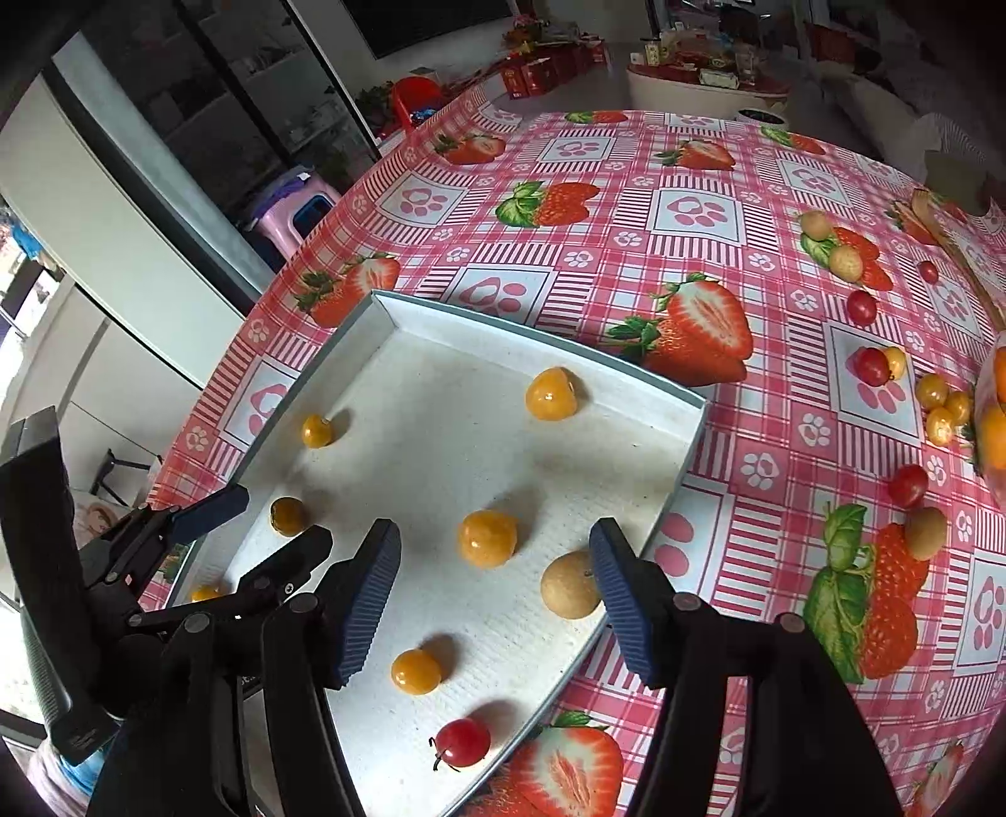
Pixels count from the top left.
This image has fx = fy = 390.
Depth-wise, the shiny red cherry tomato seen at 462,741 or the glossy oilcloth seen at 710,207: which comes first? the shiny red cherry tomato
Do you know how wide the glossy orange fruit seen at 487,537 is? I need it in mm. 25 mm
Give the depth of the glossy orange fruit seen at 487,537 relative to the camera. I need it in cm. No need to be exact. 15 cm
